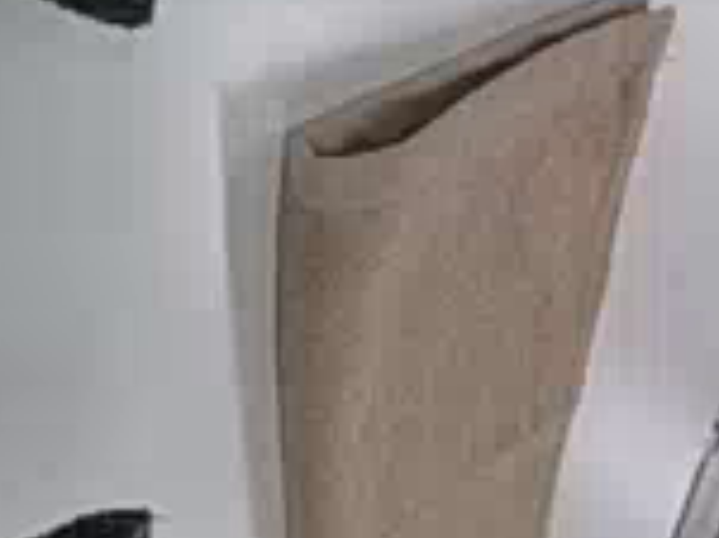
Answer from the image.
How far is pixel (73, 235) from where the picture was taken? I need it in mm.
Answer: 249
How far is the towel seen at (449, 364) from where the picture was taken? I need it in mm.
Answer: 370
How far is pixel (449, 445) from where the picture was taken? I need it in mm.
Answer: 403
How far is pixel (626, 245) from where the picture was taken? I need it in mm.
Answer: 454
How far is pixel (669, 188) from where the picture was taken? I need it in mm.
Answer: 453
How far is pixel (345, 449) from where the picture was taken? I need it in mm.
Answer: 344
